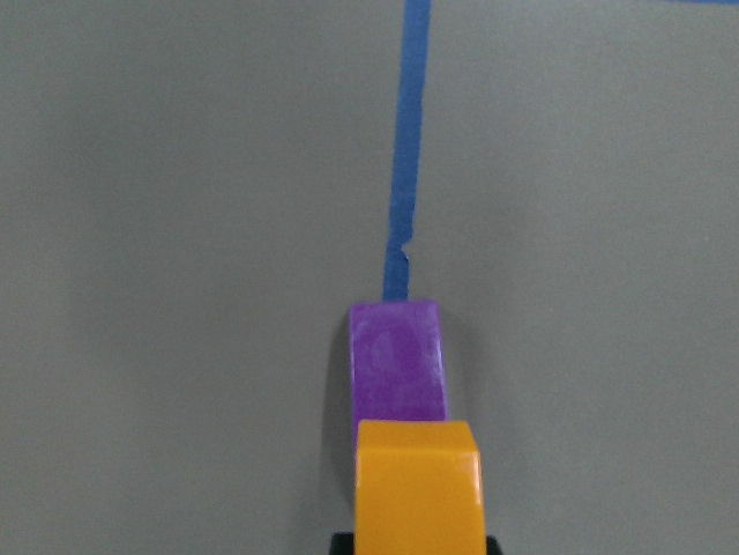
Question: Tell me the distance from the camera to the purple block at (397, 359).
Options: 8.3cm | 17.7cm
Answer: 17.7cm

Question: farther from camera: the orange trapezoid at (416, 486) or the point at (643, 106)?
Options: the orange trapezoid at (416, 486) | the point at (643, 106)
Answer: the point at (643, 106)

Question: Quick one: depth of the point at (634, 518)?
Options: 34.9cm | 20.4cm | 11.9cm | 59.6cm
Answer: 20.4cm

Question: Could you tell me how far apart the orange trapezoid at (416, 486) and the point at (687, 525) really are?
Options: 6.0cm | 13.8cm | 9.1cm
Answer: 13.8cm

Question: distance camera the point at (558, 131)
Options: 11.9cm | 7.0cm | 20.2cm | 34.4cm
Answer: 20.2cm

